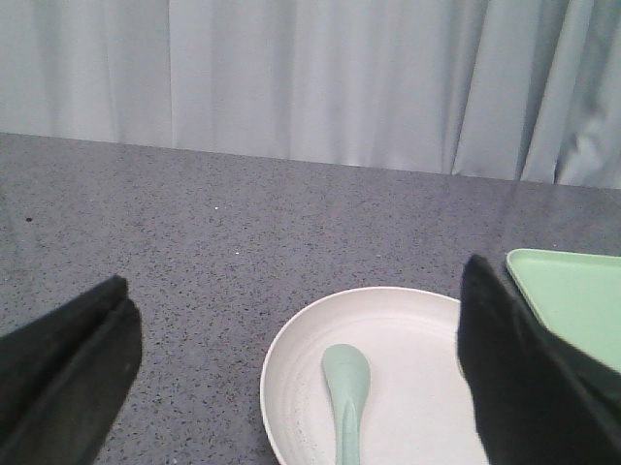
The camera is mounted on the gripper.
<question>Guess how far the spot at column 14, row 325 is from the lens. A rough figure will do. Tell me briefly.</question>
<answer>The spot at column 14, row 325 sits 38 centimeters from the camera.</answer>
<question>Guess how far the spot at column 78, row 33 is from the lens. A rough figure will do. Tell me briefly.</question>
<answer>The spot at column 78, row 33 sits 66 centimeters from the camera.</answer>
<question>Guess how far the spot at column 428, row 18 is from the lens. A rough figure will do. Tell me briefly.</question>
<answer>The spot at column 428, row 18 sits 65 centimeters from the camera.</answer>
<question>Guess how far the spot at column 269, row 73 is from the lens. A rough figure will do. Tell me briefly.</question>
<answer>The spot at column 269, row 73 sits 69 centimeters from the camera.</answer>
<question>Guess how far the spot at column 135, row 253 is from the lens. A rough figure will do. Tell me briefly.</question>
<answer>The spot at column 135, row 253 sits 49 centimeters from the camera.</answer>
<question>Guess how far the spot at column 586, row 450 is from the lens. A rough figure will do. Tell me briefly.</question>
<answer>The spot at column 586, row 450 sits 7 centimeters from the camera.</answer>
